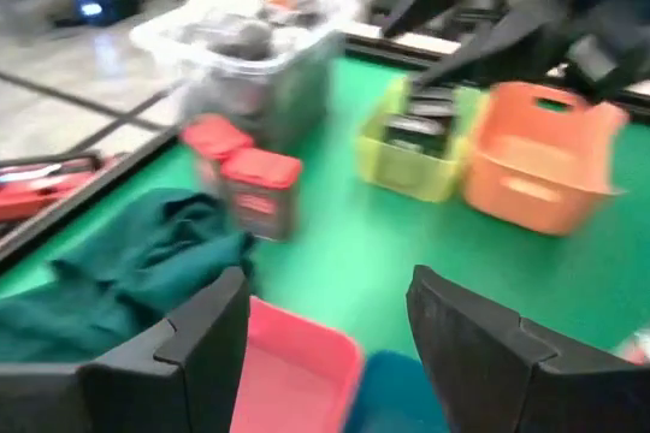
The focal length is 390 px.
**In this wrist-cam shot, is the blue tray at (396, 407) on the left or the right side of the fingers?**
right

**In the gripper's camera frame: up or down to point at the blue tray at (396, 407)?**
down

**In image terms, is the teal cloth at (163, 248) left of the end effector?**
yes

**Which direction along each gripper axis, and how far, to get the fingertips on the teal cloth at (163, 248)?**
left by 133 mm; down by 95 mm; forward by 241 mm

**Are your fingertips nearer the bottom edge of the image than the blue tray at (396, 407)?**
no

